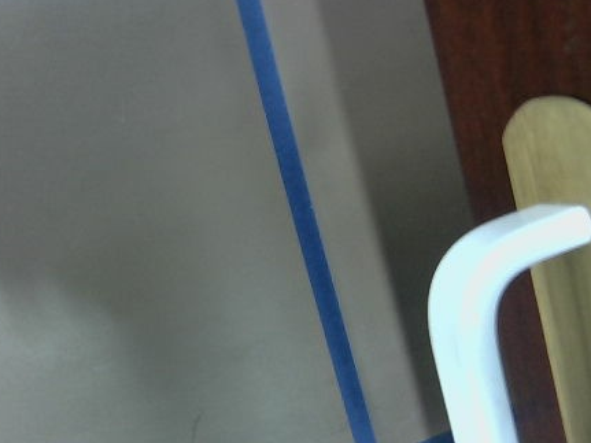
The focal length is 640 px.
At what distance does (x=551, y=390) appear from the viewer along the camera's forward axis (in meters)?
0.16

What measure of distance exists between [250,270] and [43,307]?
0.276 ft

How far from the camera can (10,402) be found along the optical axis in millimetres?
241

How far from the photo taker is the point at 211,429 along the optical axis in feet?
0.87

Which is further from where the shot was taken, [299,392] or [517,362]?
[299,392]

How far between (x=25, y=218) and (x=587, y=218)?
0.19m

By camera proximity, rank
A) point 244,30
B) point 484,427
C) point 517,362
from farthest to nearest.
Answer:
point 244,30 → point 517,362 → point 484,427

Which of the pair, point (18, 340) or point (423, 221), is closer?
point (18, 340)

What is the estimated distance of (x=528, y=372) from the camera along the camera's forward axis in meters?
0.17

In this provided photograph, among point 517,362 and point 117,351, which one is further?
point 117,351

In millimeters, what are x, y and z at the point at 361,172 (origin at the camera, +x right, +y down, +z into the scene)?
(29, -22, 281)

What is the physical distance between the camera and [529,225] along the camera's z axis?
14.0cm

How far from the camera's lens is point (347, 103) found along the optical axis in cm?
27.8

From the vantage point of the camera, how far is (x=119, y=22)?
0.25m

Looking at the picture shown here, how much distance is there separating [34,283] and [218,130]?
0.09 metres

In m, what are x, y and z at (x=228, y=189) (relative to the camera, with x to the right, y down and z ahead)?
(-0.028, -0.013, 0.263)

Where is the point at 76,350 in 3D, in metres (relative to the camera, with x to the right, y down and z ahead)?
(-0.087, 0.051, 0.248)

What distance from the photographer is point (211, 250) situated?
0.862ft

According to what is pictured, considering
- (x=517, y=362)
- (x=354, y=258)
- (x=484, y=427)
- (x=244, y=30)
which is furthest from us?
(x=354, y=258)

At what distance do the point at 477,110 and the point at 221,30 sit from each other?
127 mm

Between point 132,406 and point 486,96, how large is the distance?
181mm

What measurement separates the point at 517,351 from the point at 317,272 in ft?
0.38

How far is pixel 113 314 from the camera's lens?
0.825ft
